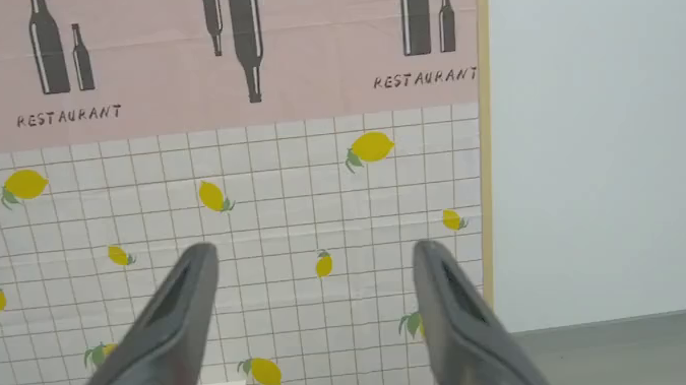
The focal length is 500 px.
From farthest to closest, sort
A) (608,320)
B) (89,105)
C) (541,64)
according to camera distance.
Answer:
(608,320) → (541,64) → (89,105)

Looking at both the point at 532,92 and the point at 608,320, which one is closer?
the point at 532,92

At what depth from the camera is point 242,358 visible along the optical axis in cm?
92.7

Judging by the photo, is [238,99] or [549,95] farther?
[549,95]

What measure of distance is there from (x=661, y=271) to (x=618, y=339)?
0.188m

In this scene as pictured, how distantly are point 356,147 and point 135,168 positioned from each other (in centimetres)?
38.4

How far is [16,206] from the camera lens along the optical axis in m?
0.822

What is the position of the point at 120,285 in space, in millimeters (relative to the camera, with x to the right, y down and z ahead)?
(-410, 171, 871)

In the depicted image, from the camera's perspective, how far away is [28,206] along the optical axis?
2.706 ft

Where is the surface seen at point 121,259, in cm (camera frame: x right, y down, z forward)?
(-40.3, 12.0, 86.3)

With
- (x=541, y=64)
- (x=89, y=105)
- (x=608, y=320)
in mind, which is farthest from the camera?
(x=608, y=320)

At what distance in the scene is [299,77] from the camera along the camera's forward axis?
847 mm

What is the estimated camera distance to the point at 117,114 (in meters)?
0.817

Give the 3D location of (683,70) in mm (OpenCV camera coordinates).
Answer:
(711, -255, 1117)

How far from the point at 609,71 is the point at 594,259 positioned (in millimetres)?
412

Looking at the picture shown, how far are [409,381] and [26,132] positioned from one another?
0.836 metres

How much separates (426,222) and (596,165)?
0.465 meters

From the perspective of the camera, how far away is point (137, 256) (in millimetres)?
866

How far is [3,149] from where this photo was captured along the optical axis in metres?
0.802

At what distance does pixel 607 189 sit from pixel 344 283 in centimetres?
64.2

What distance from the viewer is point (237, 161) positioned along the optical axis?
2.815 ft

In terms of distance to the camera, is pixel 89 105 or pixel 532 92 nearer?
pixel 89 105

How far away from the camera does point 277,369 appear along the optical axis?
3.082ft
